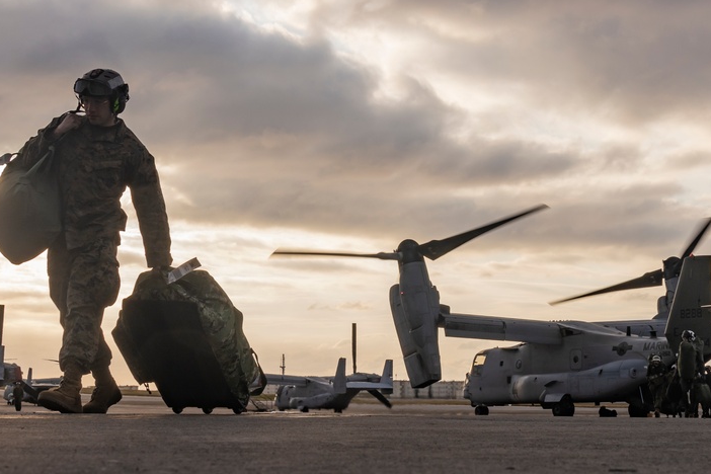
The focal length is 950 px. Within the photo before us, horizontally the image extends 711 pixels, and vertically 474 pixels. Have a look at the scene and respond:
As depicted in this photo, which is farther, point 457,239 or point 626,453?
point 457,239

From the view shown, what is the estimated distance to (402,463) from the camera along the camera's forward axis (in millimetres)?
3798

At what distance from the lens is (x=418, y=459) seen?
13.2ft

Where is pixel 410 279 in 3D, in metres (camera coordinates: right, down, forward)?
(1.29, 0.99, 22.32)

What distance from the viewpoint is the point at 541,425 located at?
889 cm

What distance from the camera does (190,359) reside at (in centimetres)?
1115

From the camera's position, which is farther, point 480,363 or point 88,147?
point 480,363

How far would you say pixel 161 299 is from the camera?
10646 millimetres

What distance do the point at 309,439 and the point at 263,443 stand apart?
46 cm

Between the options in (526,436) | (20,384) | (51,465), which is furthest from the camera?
(20,384)

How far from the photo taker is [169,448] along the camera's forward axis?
4477 millimetres

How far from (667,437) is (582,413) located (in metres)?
20.8

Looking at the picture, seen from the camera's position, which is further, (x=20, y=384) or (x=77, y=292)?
(x=20, y=384)

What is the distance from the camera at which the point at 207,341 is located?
1094 centimetres

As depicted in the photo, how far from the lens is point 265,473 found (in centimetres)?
324

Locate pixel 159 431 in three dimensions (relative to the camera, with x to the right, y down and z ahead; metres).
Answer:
(-1.28, 1.27, 6.12)

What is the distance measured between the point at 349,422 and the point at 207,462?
475 centimetres

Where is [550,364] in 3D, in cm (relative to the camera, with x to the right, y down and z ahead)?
(477, 312, 2339)

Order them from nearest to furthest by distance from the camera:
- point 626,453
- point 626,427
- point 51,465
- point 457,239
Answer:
point 51,465
point 626,453
point 626,427
point 457,239

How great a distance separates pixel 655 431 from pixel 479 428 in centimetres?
141

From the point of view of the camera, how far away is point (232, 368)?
11.4 metres

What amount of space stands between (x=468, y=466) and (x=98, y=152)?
279 inches

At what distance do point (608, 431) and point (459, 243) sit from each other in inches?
598
